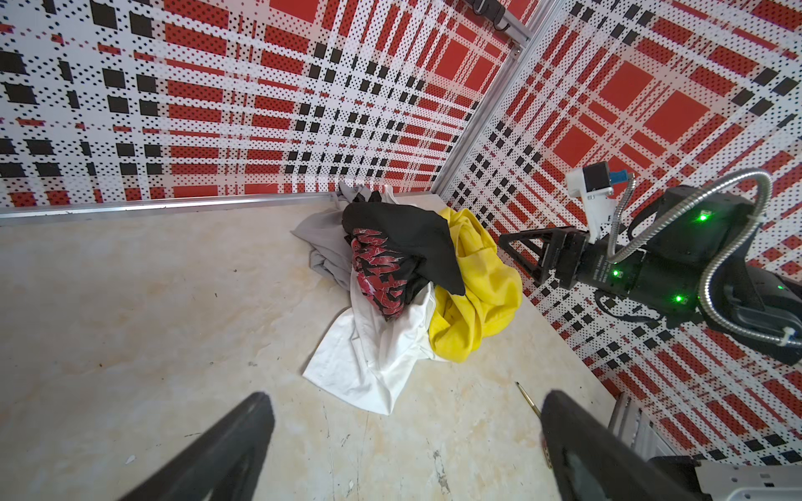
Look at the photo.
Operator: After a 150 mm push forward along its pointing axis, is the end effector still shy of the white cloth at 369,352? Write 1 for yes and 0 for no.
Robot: 1
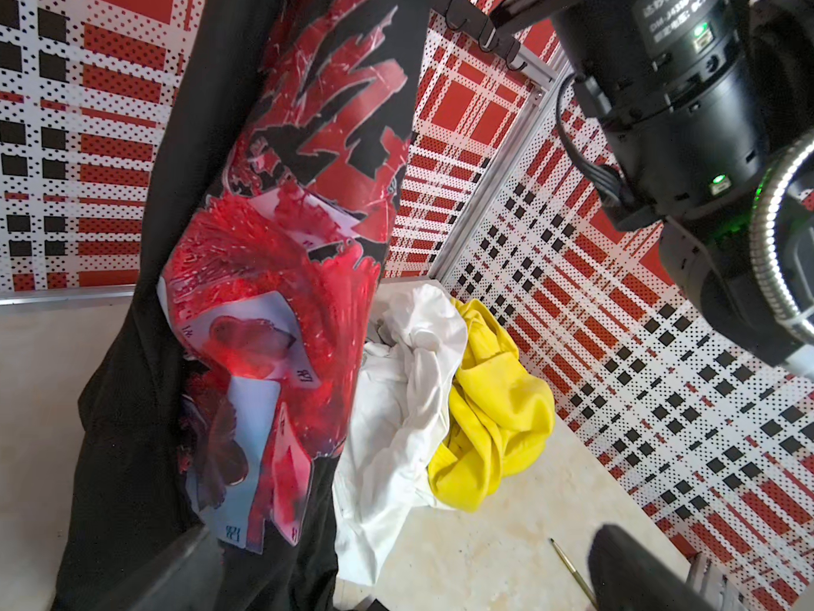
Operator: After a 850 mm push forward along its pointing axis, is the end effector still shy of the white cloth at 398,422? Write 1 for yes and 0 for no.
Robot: 0
